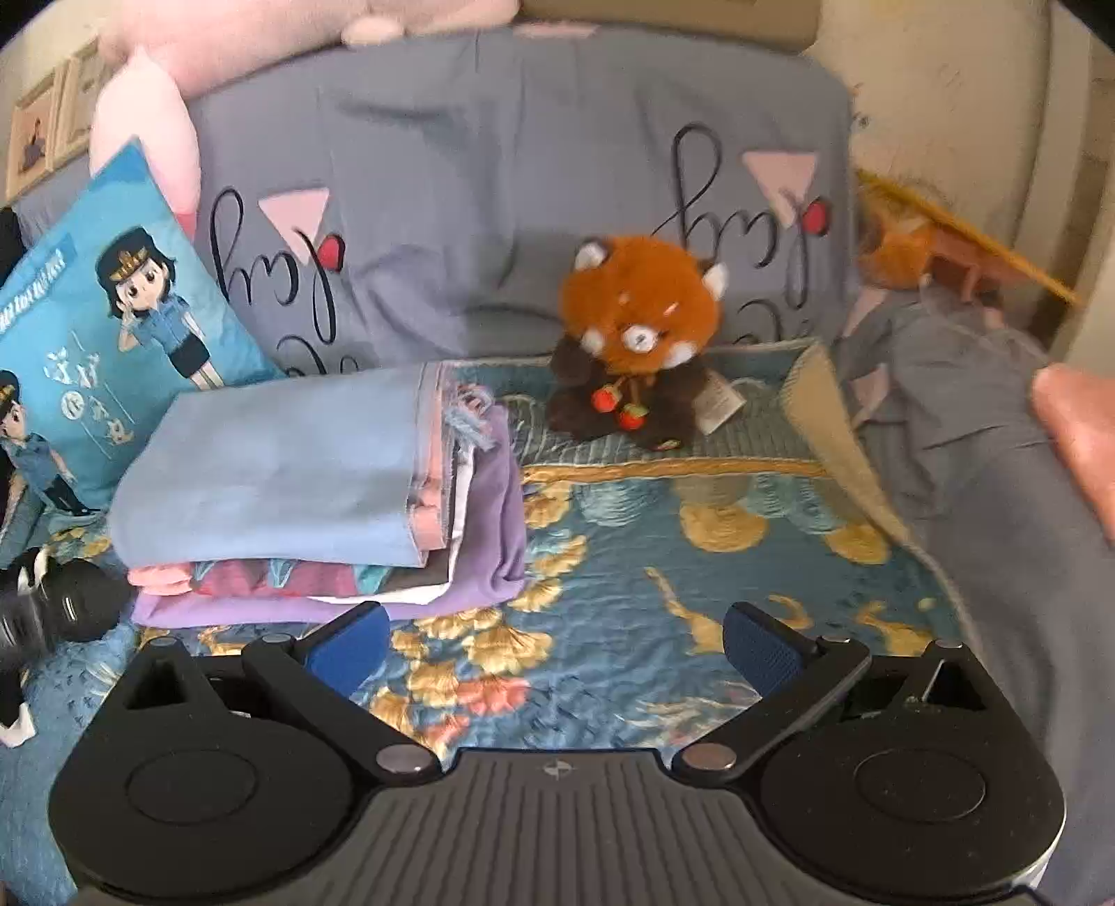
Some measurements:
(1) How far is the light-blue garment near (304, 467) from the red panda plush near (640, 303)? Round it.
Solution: 0.32 metres or so.
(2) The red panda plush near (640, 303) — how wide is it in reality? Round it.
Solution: Best guess: 0.13 metres.
